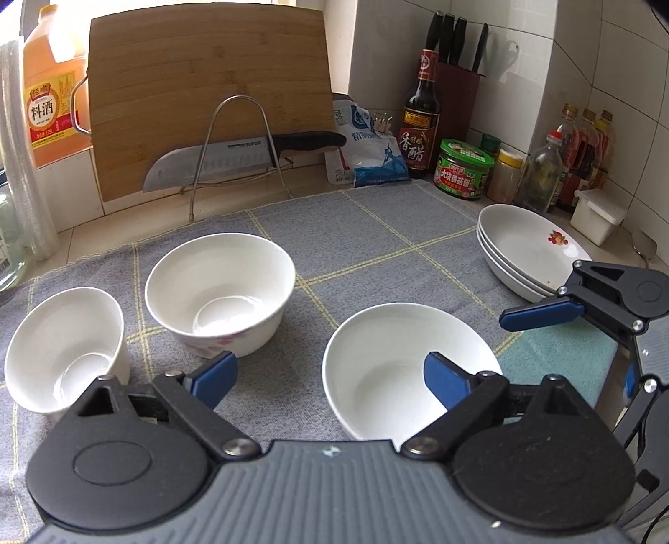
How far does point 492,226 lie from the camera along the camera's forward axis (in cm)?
35.8

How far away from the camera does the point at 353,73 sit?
1.515 ft

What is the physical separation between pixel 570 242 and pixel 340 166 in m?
0.37

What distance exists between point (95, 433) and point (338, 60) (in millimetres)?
607

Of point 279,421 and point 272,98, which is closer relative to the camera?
point 279,421

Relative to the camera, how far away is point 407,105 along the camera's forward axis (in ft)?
1.54

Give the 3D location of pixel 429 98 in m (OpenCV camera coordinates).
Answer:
(0.170, -0.314, 0.451)

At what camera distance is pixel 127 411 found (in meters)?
0.07

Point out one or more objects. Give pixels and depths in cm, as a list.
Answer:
- flowered bowl (219, 293): 25.7 cm

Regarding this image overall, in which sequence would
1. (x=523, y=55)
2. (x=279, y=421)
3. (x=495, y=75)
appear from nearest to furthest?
(x=279, y=421)
(x=523, y=55)
(x=495, y=75)

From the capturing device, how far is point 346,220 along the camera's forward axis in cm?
38.8

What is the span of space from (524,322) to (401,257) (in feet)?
0.60

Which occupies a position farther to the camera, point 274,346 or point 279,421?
point 274,346

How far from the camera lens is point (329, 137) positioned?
0.43m

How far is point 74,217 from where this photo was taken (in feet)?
1.10

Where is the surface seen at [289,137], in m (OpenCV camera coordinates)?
(-0.056, -0.194, 0.391)

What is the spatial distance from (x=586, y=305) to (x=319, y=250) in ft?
0.86

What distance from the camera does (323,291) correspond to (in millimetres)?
288
